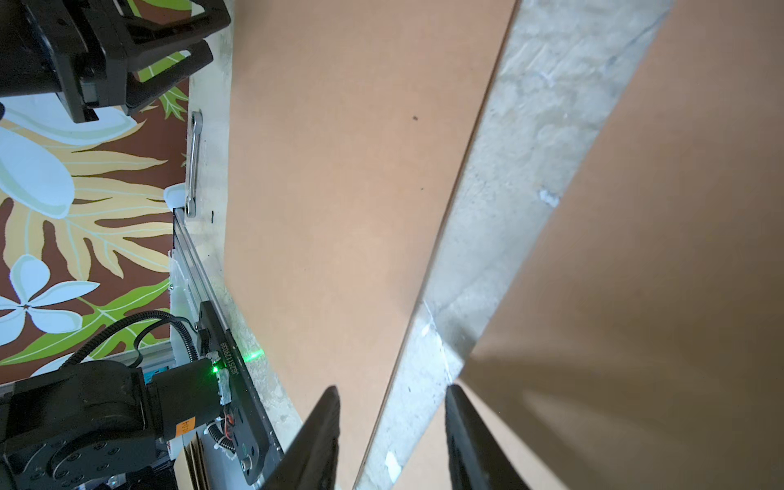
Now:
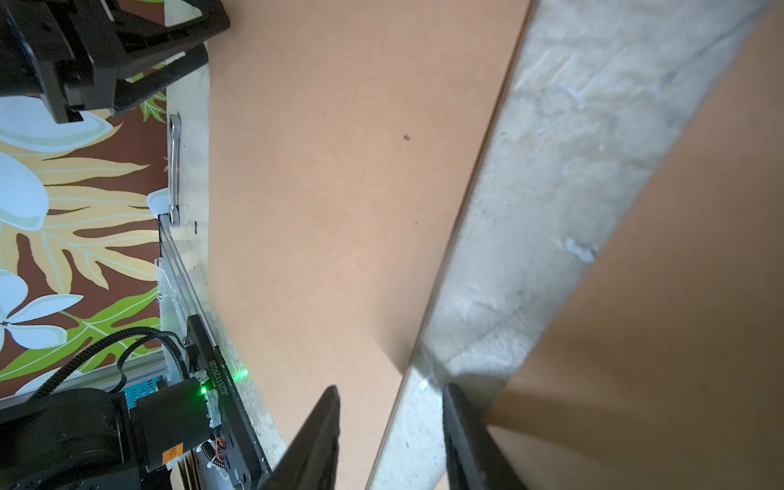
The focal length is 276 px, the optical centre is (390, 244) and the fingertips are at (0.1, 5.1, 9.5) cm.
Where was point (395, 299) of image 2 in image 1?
[402, 257]
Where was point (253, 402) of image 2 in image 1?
[264, 378]
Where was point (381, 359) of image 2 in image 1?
[389, 313]
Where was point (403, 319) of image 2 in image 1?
[410, 272]
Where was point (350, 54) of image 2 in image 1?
[366, 50]
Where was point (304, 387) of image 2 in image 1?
[317, 351]
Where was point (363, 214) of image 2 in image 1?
[376, 186]
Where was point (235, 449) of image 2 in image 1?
[244, 424]
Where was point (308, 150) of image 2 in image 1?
[327, 135]
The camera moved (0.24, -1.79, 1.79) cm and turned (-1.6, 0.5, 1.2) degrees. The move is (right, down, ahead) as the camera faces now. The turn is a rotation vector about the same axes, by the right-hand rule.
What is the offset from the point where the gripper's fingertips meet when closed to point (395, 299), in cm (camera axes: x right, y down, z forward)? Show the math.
In image 1: (402, 257)
Lens distortion: small
Without the rotation = (402, 257) rotated by (1.6, -0.5, -1.2) degrees = (400, 249)
Shift in y = 249 - 299 = -50 px
Pixels from centre = 249 - 244 = 5 px
Depth = (focal length * move down - pixels from centre * move ahead) / shift = (276 * (-1.79) - 5 * 1.79) / (-50) = (-494.04 - 8.95) / (-50) = -502.99 / (-50) = 10.1 cm
Right of the camera = (x - centre x) * depth / focal length = (395 - 390) * 10.1 / 276 = 0.2 cm
Down from the camera = (y - centre y) * depth / focal length = (299 - 244) * 10.1 / 276 = 2.0 cm
Offset = (right, down, depth) - fingertips = (0.2, 2.0, 10.1) - (0.1, 5.1, 9.5) = (0.1, -3.1, 0.6) cm
Between the fingers? no
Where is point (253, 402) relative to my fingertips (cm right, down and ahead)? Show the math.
In image 1: (264, 378)
Lens distortion: small
Without the rotation = (264, 378) rotated by (1.6, -0.5, -1.2) degrees = (265, 372)
Shift in y = 372 - 402 = -30 px
Pixels from centre = 372 - 244 = 128 px
Depth = (focal length * move down - pixels from centre * move ahead) / shift = (276 * (-1.79) - 128 * 1.79) / (-30) = (-494.04 - 229.12) / (-30) = -723.16 / (-30) = 24.1 cm
Right of the camera ≈ -12.0 cm
Down from the camera ≈ 12.9 cm
Offset = (right, down, depth) - fingertips = (-12.0, 12.9, 24.1) - (0.1, 5.1, 9.5) = (-12.1, 7.8, 14.6) cm
Between the fingers? no
